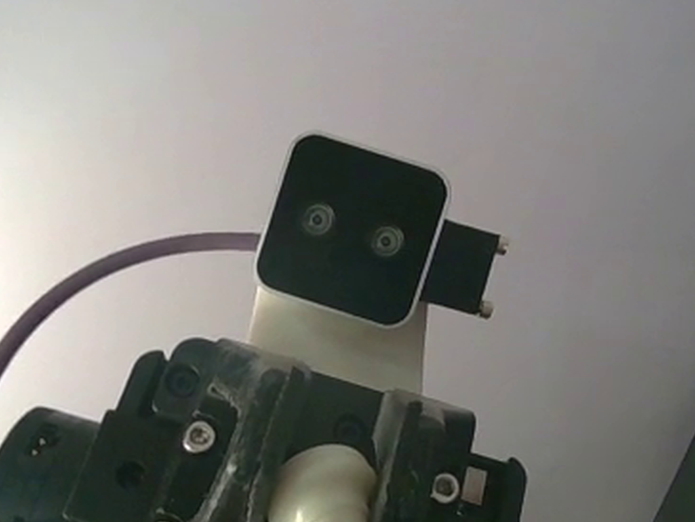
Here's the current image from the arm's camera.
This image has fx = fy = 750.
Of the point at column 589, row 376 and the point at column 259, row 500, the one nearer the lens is the point at column 259, row 500.
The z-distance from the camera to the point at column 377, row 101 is 657 mm.
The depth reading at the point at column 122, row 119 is 651 mm.
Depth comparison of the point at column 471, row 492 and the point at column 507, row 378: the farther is the point at column 507, row 378.
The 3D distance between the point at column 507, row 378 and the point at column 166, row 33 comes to 425 mm.
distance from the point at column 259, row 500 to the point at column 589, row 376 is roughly 633 mm
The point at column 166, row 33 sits 649 mm from the camera.
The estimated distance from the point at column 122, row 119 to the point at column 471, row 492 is 552 mm.
